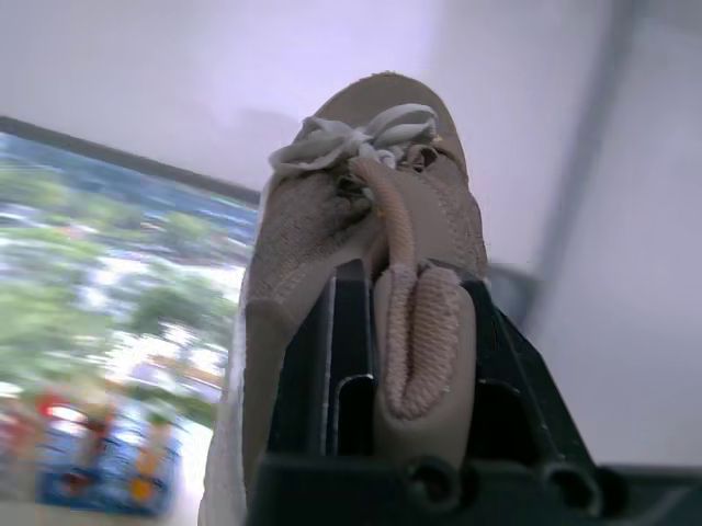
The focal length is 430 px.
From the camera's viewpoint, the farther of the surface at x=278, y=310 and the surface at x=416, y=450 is the surface at x=278, y=310.
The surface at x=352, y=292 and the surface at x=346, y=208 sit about 0.050 meters from each other.
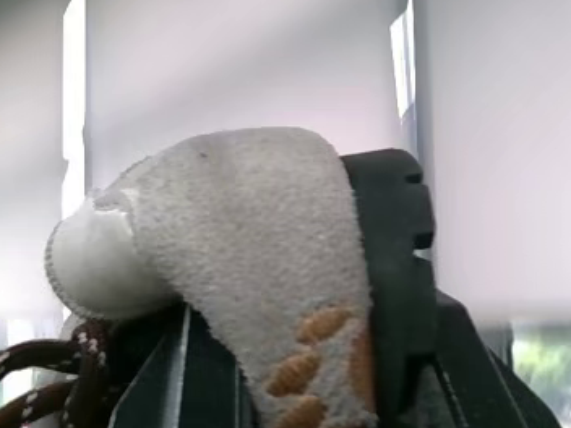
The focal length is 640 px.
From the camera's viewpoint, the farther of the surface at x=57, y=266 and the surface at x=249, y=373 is the surface at x=57, y=266.
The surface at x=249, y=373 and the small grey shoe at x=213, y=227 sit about 0.016 meters from each other.
